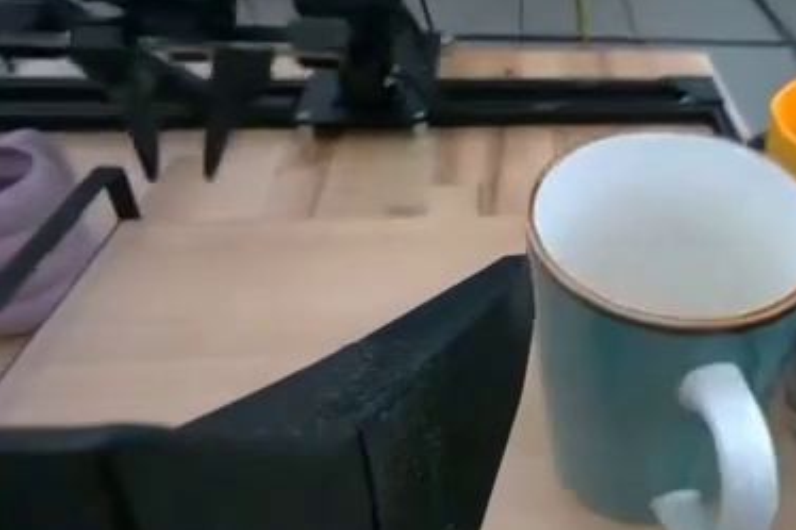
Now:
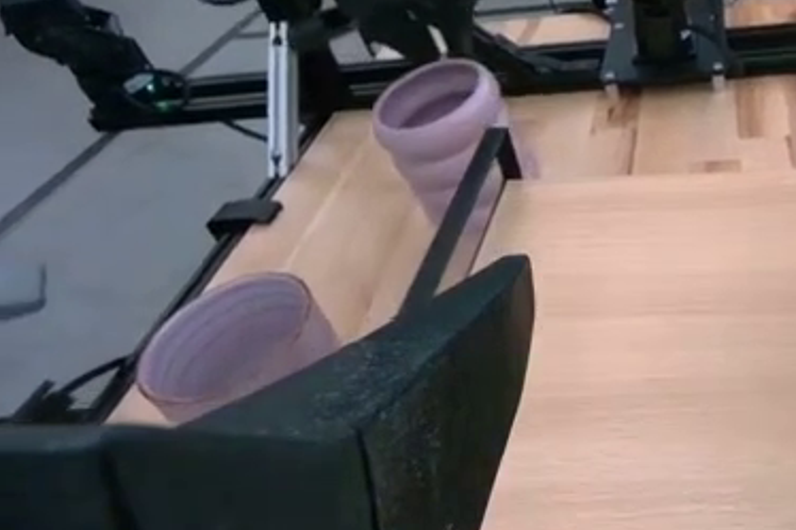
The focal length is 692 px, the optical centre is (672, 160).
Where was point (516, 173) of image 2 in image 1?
[133, 213]
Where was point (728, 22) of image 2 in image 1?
[442, 72]
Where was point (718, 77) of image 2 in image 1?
[420, 125]
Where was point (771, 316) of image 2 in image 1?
hidden
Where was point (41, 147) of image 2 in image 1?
out of view
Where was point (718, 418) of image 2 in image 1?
hidden
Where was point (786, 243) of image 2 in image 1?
[399, 285]
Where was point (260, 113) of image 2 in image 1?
out of view
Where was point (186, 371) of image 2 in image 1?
out of view
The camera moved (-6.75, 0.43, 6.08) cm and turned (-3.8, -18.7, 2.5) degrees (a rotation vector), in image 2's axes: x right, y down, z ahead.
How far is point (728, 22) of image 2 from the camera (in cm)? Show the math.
Match in image 1: (442, 72)
Lens distortion: small
Corrected for the turn = (442, 72) rotated by (3.8, 18.7, -2.5) degrees = (670, 35)
Parallax in x = 670 - 728 = -58 px
Pixels from centre = 670 - 672 = -2 px
Depth = (focal length * move right - pixels from centre * move ahead) / parallax = (692 * (-6.75) - (-2) * 6.08) / (-58) = (-4671 - (-12.16)) / (-58) = -4658.84 / (-58) = 80.3 cm
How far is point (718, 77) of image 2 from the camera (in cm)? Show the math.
Match in image 1: (420, 125)
Lens distortion: small
Corrected for the turn = (420, 125) rotated by (3.8, 18.7, -2.5) degrees = (653, 88)
Parallax in x = 653 - 718 = -65 px
Pixels from centre = 653 - 672 = -19 px
Depth = (focal length * move right - pixels from centre * move ahead) / parallax = (692 * (-6.75) - (-19) * 6.08) / (-65) = (-4671 - (-115.52)) / (-65) = -4555.48 / (-65) = 70.1 cm
